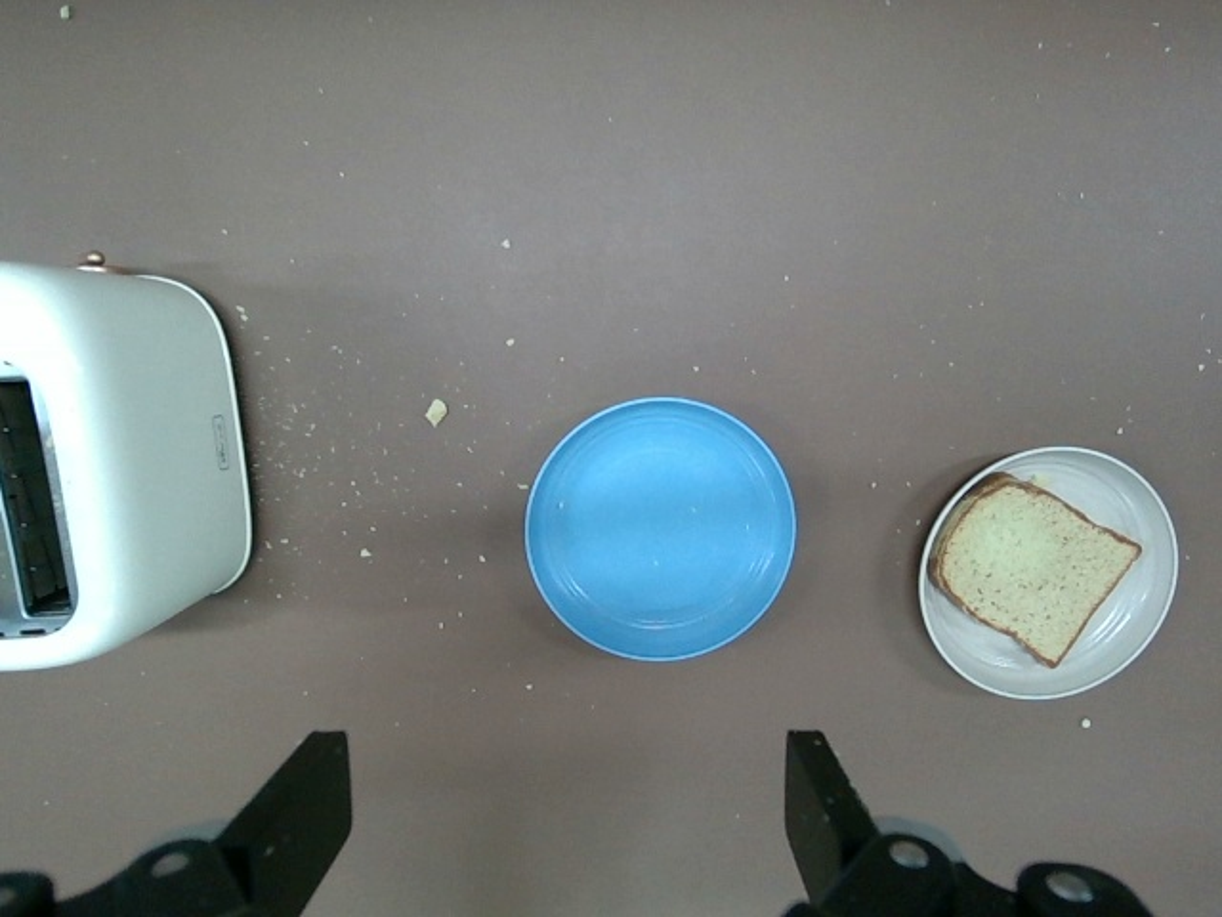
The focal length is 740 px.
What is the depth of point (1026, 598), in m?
0.558
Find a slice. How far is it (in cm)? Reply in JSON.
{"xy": [1020, 562], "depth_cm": 55.4}
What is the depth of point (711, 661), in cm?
58.3
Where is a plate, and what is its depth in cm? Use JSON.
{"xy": [659, 511], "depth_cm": 55.7}
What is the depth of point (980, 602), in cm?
55.8
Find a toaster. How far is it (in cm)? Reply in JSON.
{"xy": [125, 486], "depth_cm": 40.3}
